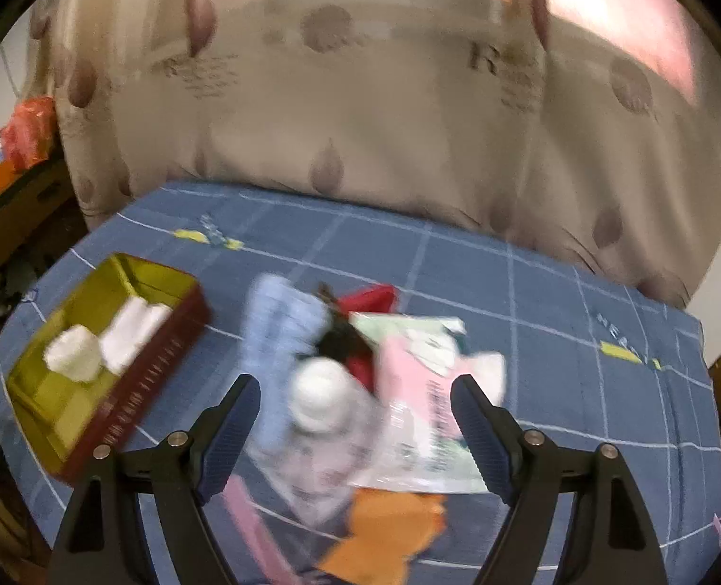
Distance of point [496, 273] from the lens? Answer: 13.4 inches.
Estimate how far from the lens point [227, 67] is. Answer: 12.8 inches.
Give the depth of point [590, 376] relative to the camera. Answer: 9.2 inches.
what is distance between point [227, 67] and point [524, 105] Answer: 16.8 inches.
